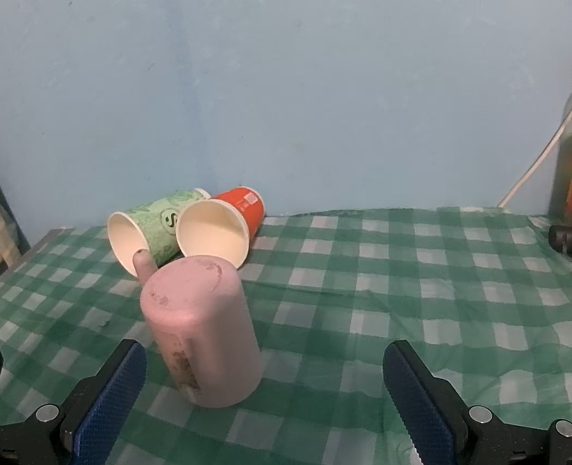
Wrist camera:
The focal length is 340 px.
<question>Depth of pixel x=521, y=66 from the viewer in cm? No need to be exact. Digits only.</question>
<answer>32</answer>
<question>Checking: how far is pixel x=195, y=263 from my camera right now in cm? No need to be exact. Digits only.</question>
<answer>22</answer>
<question>How far is pixel x=475, y=5 from where the picture was taken in cm? No need to be exact. Digits only.</question>
<answer>29</answer>
<question>Tell me if pixel x=259, y=172 is farther away than pixel x=429, y=307.</question>
<answer>Yes.</answer>
<question>Please tell me whether pixel x=440, y=191 or pixel x=316, y=275 is farther from the camera.</question>
<answer>pixel x=440, y=191</answer>
<question>Distance from pixel x=475, y=5 to pixel x=259, y=172 in cm? No need to be exact. Digits only.</question>
<answer>38</answer>
<question>In the actual world, pixel x=316, y=275 is how far from pixel x=195, y=263 in cm? No need to be exact. Digits only.</question>
<answer>17</answer>
